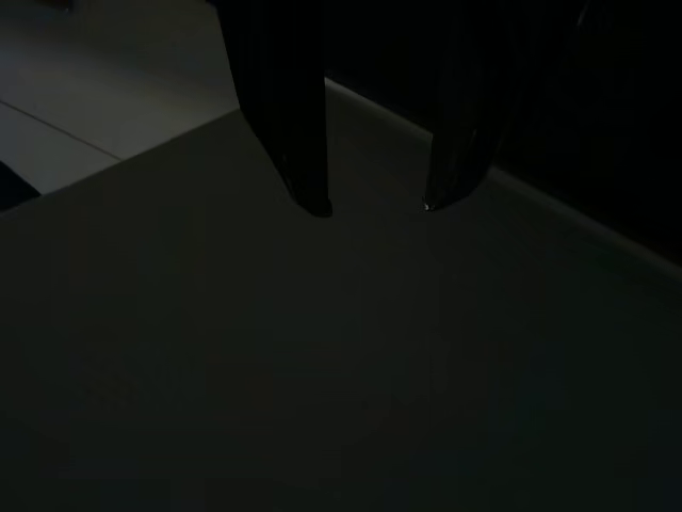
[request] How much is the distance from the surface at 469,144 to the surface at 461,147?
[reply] Measured in 3D, the distance from the surface at 469,144 to the surface at 461,147 is 0.3cm.
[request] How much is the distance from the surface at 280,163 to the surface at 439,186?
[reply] Measured in 3D, the distance from the surface at 280,163 to the surface at 439,186 is 3.6cm.
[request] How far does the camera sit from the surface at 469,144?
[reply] The distance from the camera to the surface at 469,144 is 8.1cm.
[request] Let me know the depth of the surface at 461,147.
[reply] The surface at 461,147 sits 8.3cm from the camera.
